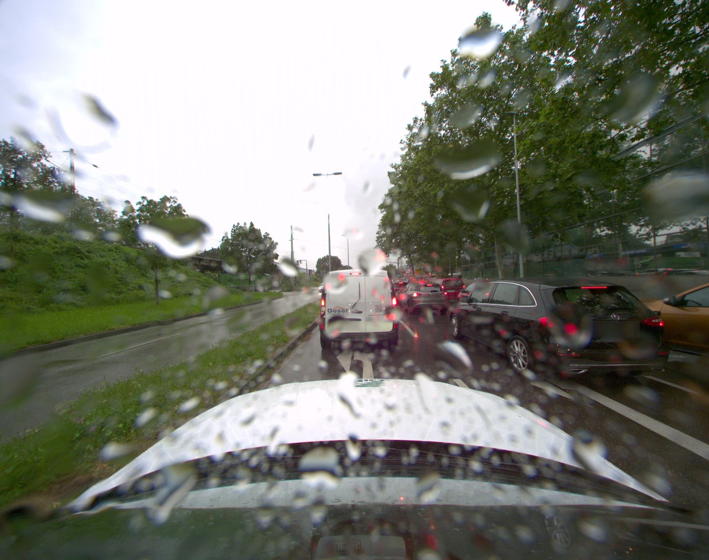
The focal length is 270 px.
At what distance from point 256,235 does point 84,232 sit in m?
53.8

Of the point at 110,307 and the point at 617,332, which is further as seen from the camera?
the point at 110,307

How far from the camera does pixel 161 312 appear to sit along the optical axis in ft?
48.5

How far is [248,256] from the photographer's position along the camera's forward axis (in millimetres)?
33232

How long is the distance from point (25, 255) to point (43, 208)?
4769 mm

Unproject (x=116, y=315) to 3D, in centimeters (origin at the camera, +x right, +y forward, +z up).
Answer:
(-1253, 1367, -190)

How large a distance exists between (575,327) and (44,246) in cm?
3177

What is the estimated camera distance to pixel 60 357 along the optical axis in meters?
8.69

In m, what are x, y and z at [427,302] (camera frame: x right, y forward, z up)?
(2.93, 11.39, -1.01)

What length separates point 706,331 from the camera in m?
4.00

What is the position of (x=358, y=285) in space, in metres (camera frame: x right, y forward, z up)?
(-0.01, 5.60, -0.15)

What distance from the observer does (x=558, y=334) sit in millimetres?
3452

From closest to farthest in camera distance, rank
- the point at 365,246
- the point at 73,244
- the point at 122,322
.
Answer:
the point at 365,246 < the point at 122,322 < the point at 73,244

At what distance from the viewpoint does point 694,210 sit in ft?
61.4

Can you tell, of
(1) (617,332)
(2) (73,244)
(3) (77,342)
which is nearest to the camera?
(1) (617,332)

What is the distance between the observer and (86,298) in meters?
16.6

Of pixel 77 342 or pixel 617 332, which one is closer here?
pixel 617 332

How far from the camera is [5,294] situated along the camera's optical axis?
13.4 meters

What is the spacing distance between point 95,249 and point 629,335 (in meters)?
35.1

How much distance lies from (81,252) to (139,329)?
55.2ft

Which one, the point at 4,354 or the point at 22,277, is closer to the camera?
the point at 4,354

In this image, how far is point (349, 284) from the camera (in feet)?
18.6

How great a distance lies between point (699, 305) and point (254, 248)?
32.0 m
